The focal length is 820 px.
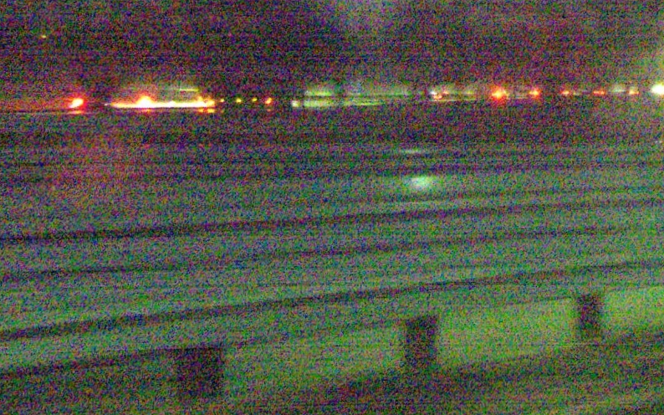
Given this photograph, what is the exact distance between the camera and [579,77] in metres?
32.8

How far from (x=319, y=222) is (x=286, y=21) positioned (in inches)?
1680

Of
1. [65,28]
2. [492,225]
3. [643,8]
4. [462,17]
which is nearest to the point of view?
[492,225]

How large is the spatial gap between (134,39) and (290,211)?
39.7 meters

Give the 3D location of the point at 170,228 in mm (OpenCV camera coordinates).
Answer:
(-599, 71, 3373)

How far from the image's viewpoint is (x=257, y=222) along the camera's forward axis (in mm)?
3528

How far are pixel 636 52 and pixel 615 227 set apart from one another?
28.4 metres

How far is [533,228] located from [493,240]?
0.73ft

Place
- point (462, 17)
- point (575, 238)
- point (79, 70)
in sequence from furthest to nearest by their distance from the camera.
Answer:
1. point (79, 70)
2. point (462, 17)
3. point (575, 238)

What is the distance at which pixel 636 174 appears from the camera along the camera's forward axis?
4.12 meters

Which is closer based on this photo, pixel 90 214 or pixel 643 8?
pixel 90 214

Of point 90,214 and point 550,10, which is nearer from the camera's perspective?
point 90,214

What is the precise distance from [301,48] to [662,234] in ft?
143

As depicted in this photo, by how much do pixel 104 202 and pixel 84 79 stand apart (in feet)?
196

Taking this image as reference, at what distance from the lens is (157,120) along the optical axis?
16783 mm

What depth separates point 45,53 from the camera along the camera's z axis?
183 ft

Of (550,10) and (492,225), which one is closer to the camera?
(492,225)

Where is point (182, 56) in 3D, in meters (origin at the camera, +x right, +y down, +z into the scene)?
(-7.36, -7.37, 43.24)

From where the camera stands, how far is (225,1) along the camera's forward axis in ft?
152

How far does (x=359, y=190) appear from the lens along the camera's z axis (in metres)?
3.59

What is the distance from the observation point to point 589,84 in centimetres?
3600

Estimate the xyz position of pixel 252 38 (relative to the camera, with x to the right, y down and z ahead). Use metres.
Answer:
(-4.13, -8.63, 44.59)

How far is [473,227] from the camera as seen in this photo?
3.77 metres
